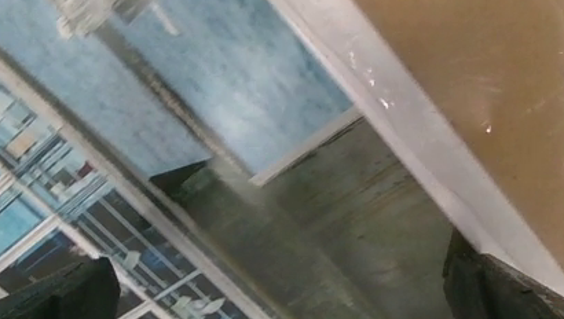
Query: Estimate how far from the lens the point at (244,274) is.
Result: ~164 millimeters
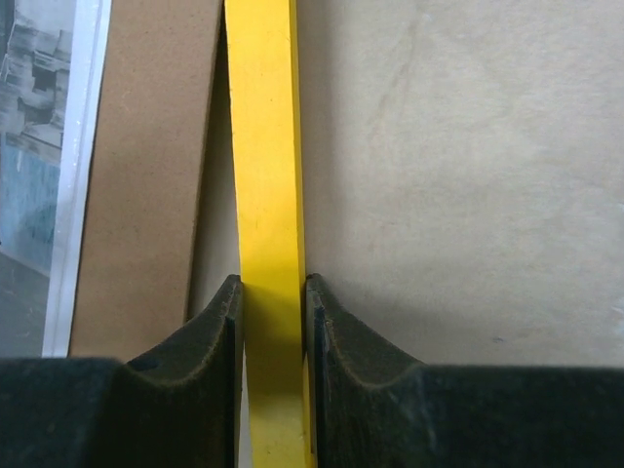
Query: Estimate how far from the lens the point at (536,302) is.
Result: ~134 millimeters
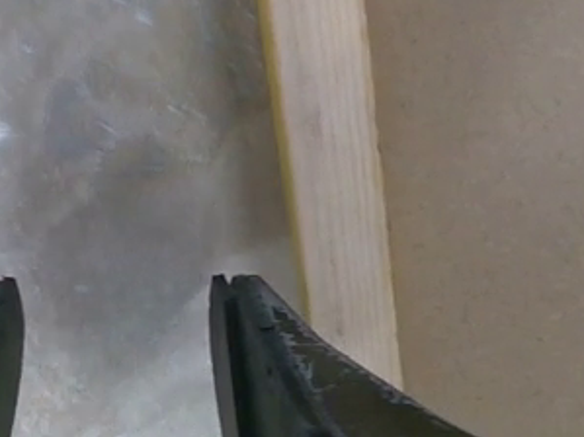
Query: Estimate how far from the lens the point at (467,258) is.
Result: ~166 millimeters
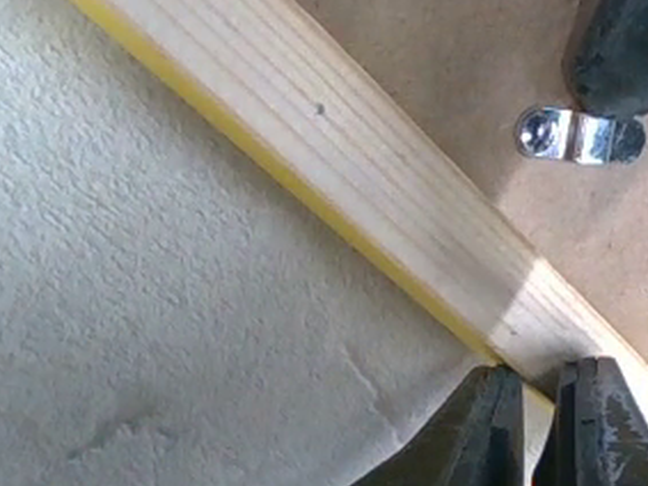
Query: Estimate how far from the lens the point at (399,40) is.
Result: ~129 millimeters
